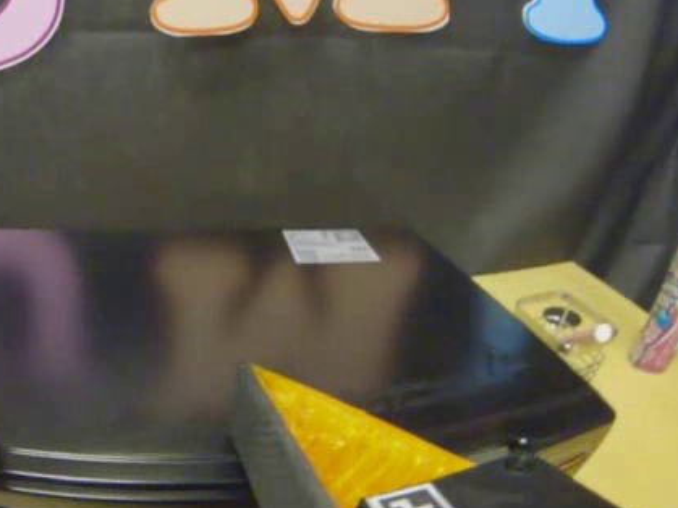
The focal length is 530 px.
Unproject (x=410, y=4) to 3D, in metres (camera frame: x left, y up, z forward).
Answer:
(-0.107, 0.316, 0.555)

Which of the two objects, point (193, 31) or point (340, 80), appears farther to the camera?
point (340, 80)

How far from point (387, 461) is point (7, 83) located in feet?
1.922

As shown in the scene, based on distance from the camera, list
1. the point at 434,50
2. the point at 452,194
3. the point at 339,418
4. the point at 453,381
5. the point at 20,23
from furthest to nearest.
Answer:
1. the point at 452,194
2. the point at 434,50
3. the point at 20,23
4. the point at 453,381
5. the point at 339,418

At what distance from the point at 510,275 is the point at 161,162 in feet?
1.678

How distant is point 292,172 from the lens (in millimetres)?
611

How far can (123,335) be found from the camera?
19.4 cm

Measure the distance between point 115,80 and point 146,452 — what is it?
498 mm

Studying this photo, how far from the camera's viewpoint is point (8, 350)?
0.170 metres

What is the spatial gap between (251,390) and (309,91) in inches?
19.54

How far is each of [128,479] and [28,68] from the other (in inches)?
21.24

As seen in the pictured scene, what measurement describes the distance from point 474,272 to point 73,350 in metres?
0.652

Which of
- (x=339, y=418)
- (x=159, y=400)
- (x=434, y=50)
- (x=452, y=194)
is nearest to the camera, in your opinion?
(x=339, y=418)

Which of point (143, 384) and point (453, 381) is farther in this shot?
point (453, 381)

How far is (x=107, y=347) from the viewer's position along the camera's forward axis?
186 mm

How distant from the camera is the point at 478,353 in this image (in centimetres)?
21.2

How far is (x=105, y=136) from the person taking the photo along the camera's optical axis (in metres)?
0.532

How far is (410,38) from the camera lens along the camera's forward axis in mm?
576

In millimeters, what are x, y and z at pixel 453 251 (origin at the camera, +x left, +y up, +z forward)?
(-162, -1, 732)

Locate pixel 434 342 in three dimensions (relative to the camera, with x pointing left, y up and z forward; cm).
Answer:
(-4.2, -4.1, 21.7)

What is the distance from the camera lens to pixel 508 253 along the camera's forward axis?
0.764m

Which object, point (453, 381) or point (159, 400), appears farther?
point (453, 381)

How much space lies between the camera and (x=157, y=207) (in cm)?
58.8
